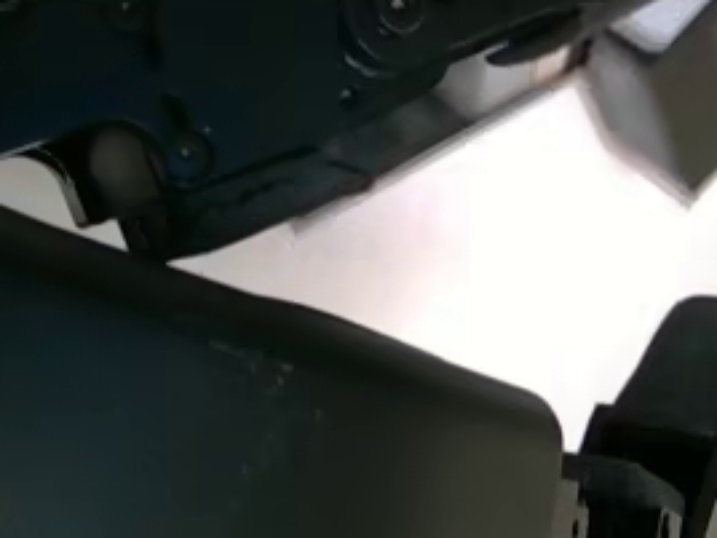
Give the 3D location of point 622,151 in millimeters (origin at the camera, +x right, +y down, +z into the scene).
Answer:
(95, -42, 370)

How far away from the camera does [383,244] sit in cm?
31.1

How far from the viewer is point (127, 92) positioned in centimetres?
8.1

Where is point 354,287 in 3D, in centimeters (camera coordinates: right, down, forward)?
(-0.1, 0.5, 31.5)

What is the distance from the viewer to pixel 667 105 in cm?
30.0

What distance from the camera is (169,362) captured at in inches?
2.56

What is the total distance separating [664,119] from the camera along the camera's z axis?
0.31 meters

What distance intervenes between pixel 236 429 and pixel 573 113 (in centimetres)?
29.3

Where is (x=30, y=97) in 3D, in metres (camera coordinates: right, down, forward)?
(-0.023, -0.012, 0.078)

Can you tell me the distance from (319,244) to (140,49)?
21.2 cm

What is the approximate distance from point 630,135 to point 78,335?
1.008 feet

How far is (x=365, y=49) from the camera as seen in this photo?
8.9 centimetres

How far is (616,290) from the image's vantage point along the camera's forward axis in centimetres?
44.1

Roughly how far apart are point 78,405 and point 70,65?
2.9 centimetres

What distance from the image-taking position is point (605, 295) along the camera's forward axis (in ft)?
1.43

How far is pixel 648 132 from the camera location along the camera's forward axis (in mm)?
324
